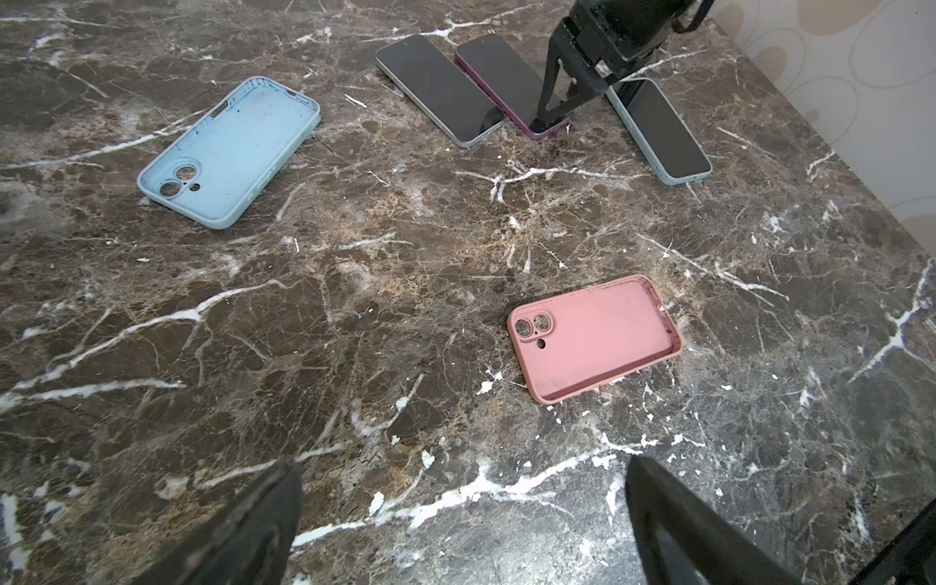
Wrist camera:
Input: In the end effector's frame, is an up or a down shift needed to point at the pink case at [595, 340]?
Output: down
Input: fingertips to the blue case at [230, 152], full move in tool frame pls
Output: 19.7 cm left, 6.2 cm up, 24.5 cm forward
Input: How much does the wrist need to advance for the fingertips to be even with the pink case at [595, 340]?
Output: 17.1 cm
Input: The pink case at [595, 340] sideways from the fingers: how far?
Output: 11.5 cm right
